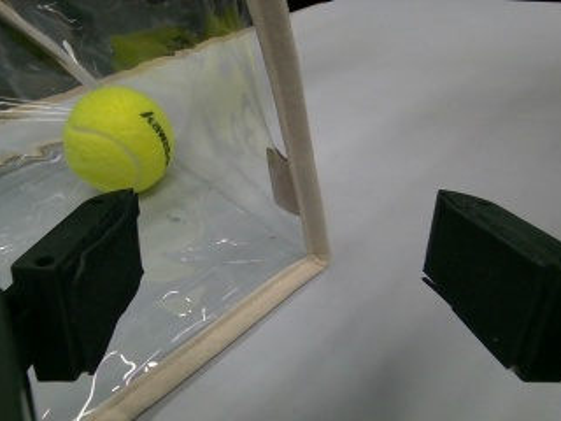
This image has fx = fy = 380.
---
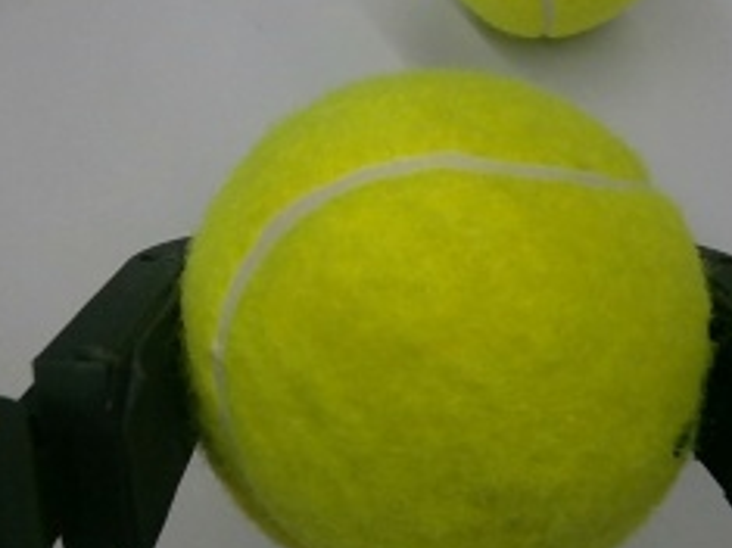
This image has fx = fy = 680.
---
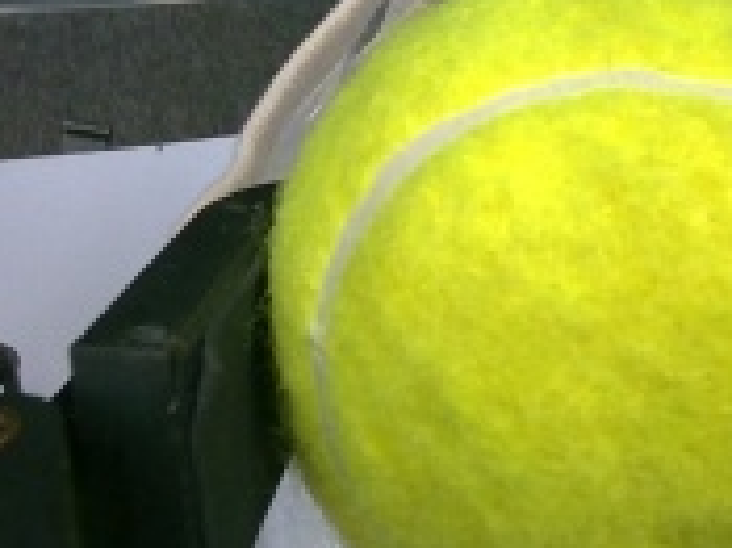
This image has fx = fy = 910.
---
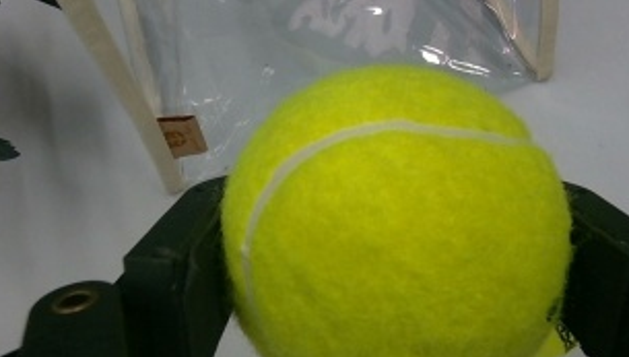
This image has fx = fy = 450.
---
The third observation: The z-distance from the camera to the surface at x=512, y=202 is 2.7 inches.
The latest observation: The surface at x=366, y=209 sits 2.6 inches from the camera.
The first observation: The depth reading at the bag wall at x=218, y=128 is 12.3 inches.
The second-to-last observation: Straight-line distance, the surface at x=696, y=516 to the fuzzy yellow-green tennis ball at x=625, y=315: 0.7 inches.
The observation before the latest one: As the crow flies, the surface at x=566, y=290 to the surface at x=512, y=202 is 0.3 inches.
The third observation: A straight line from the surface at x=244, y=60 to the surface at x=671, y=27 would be 47.5 inches long.
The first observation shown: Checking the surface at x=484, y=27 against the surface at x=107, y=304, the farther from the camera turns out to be the surface at x=484, y=27.
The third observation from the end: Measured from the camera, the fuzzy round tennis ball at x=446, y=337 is 2.7 inches away.
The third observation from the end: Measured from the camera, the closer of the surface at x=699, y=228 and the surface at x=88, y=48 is the surface at x=699, y=228.
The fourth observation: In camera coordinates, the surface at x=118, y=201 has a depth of 10.3 inches.
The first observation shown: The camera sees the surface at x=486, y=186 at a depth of 9.0 inches.
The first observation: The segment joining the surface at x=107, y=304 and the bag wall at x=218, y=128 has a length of 9.8 inches.
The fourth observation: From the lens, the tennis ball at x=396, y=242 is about 2.6 inches away.
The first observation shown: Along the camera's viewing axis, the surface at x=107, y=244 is 3.1 inches out.
